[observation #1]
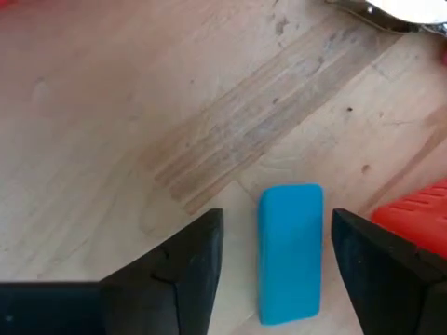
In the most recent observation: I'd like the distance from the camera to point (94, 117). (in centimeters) 9.0 cm from the camera.
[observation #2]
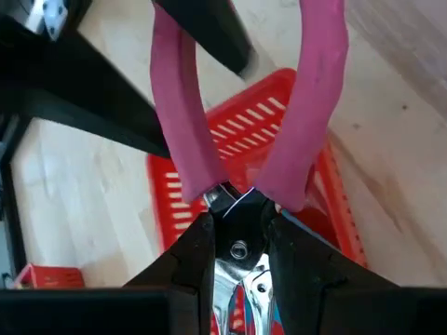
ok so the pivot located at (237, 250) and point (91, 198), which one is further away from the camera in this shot I'd go with point (91, 198).
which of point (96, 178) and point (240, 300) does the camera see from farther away Probably point (96, 178).
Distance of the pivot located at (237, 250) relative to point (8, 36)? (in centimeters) About 11.4 cm, straight-line.
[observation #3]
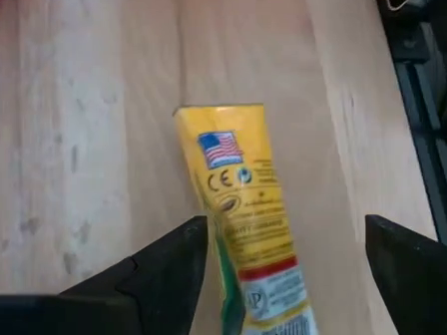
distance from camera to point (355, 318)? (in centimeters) Roughly 13.2 cm.
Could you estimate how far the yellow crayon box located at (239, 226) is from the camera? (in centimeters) 10.8 cm, roughly.
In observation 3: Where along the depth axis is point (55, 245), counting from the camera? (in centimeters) The depth is 12.2 cm.
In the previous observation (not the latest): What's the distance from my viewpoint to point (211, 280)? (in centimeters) Estimated at 8.6 cm.
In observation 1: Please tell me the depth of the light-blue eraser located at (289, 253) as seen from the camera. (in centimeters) The depth is 10.2 cm.
